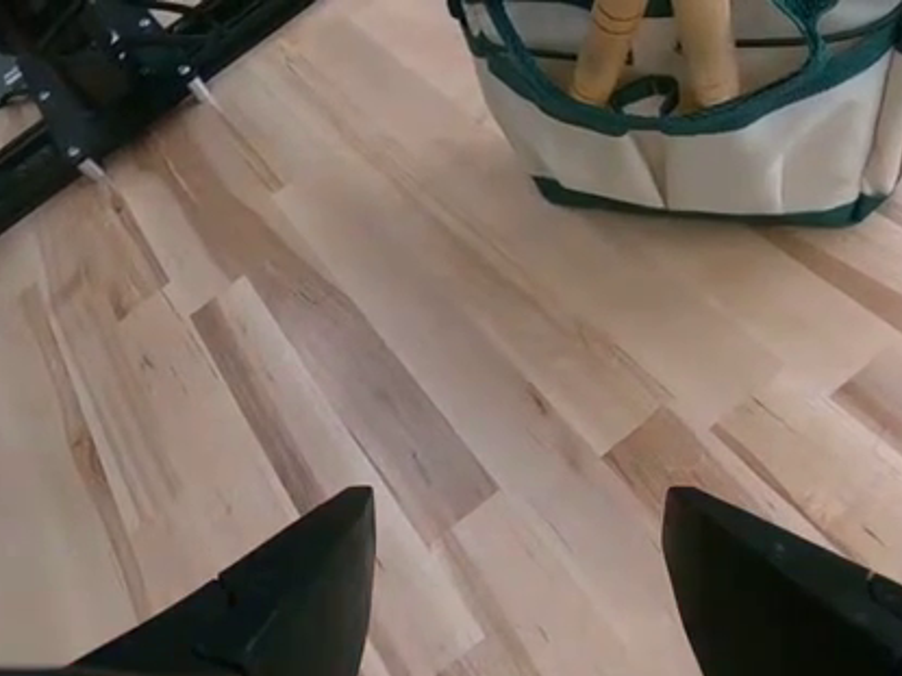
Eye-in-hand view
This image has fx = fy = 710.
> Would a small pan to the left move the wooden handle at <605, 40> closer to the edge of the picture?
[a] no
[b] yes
b
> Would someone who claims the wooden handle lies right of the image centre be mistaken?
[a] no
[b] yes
a
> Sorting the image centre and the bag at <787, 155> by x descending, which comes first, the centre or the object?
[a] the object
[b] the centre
a
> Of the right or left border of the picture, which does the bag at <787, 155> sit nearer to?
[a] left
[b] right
b
